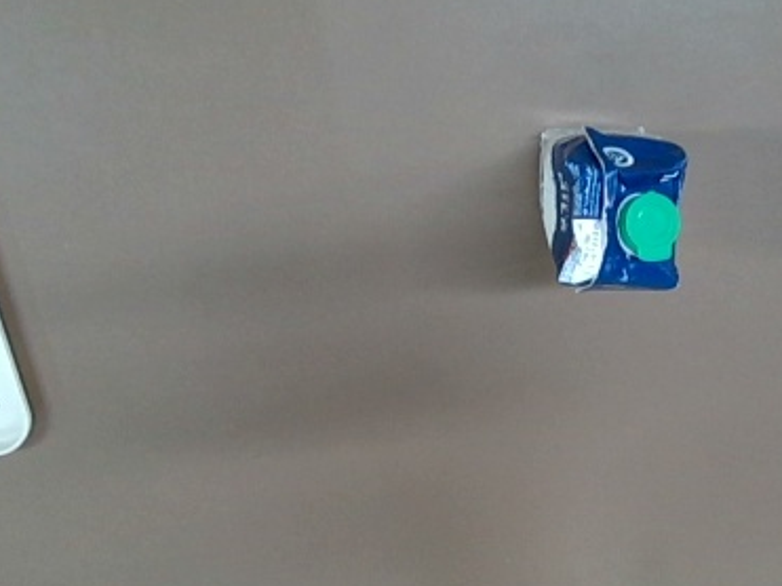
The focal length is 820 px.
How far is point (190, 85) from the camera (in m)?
0.59
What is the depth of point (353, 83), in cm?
59.2
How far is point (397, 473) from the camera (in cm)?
68.5
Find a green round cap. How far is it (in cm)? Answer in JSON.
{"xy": [648, 218], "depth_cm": 41.8}
